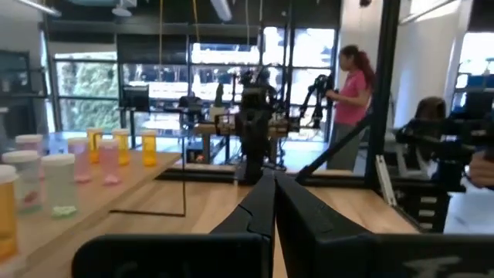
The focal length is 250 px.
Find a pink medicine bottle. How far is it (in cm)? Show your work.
Pixel: (109, 144)
Edges: (108, 139), (110, 184)
Size in the image = √((110 - 108)² + (184 - 139)²) = 45 px
True size ≈ 6.3 cm
Depth = focal length × true size / size in the image = 250 × 6.3 / 45 = 35.0 cm
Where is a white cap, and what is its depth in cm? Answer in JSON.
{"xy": [64, 159], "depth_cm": 24.8}
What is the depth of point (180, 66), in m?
4.054
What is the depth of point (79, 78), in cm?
400.4
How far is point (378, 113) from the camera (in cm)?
72.1
